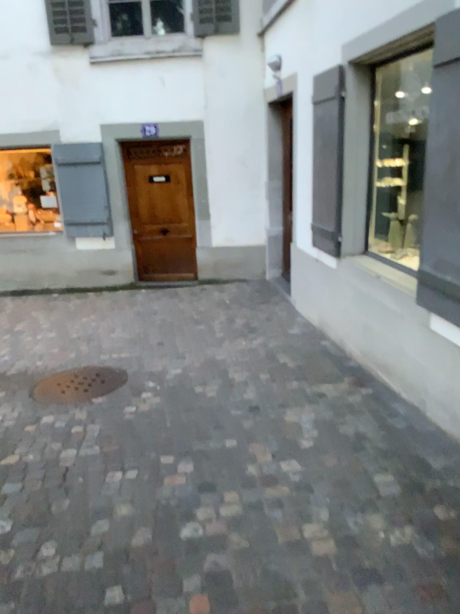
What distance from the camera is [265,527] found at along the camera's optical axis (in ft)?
6.91

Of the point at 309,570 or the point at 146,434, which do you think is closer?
the point at 309,570

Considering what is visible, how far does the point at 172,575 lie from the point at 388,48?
311cm

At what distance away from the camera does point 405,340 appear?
10.0ft

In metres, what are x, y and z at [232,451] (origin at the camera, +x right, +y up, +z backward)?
(0.02, -0.82, -2.74)

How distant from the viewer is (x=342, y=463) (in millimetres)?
2525

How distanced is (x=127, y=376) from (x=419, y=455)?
90.8 inches

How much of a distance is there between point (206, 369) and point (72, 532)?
1.95 meters

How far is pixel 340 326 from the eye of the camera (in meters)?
4.23

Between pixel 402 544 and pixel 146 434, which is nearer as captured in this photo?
pixel 402 544

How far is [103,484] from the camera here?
2.53 meters

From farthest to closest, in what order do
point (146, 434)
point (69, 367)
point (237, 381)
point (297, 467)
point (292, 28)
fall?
1. point (292, 28)
2. point (69, 367)
3. point (237, 381)
4. point (146, 434)
5. point (297, 467)

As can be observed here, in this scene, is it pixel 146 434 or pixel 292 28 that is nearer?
pixel 146 434

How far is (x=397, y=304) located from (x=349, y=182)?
119 cm

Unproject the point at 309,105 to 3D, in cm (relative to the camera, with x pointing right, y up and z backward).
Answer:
(70, 169, -439)

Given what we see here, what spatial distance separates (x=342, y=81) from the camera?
3.75m

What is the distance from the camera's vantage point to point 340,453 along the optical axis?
2619 mm

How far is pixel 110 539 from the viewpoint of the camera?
212 centimetres

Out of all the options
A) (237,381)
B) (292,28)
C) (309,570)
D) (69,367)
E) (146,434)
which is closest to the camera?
(309,570)

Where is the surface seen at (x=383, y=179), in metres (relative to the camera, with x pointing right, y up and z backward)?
(1.20, 0.94, -3.94)

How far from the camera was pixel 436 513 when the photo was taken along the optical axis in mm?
2082

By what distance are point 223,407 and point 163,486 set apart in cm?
91

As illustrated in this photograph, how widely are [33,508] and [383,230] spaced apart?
10.3 ft
